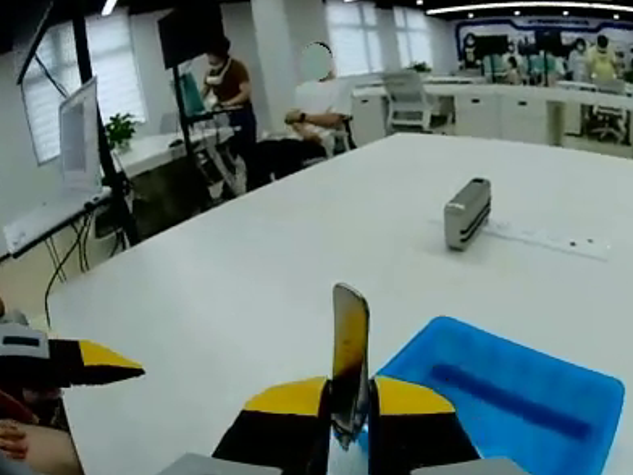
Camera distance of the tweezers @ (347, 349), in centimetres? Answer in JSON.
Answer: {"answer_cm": 8.5}
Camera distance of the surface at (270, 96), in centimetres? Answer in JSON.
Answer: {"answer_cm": 397.8}
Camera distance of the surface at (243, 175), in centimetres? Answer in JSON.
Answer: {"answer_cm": 256.0}
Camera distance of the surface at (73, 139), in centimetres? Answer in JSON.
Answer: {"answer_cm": 64.4}
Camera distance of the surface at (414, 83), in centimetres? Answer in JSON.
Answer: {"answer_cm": 258.7}
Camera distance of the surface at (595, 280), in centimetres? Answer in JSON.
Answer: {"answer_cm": 30.6}
